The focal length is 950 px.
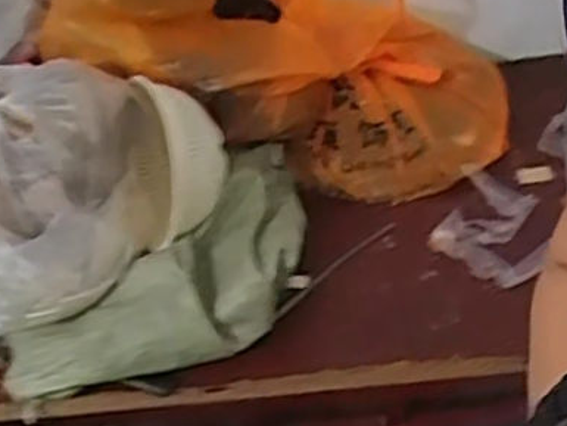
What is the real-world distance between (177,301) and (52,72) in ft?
1.050

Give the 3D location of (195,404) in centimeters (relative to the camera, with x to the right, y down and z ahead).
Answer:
(-11.1, 24.0, 120.0)

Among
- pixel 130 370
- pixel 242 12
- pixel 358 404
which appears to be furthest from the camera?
pixel 242 12

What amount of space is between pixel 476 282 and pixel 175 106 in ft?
1.470

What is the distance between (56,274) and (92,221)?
0.252 ft

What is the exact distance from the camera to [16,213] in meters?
1.153

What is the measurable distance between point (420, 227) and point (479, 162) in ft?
0.493

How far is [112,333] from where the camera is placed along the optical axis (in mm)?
1151

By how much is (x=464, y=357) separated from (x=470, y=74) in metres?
0.489

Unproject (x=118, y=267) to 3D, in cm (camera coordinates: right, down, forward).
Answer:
(-21.0, 6.9, 120.7)

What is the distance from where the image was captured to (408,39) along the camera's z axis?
1431 millimetres

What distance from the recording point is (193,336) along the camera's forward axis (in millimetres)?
1152

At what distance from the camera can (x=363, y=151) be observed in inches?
53.96

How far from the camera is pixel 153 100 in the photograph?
121.9cm

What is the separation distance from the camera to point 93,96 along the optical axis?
3.783 ft

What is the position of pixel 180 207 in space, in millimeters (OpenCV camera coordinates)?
(-132, -8, 1205)

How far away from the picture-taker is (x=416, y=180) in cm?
137.5

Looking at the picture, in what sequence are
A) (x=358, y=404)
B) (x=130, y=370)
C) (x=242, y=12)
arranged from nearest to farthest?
(x=130, y=370)
(x=358, y=404)
(x=242, y=12)

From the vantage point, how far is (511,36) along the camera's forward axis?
4.851 feet

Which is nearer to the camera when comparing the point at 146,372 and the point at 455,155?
the point at 146,372

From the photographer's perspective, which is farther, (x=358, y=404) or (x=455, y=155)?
(x=455, y=155)

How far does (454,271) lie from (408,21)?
0.402m

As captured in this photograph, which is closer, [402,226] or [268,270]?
[268,270]
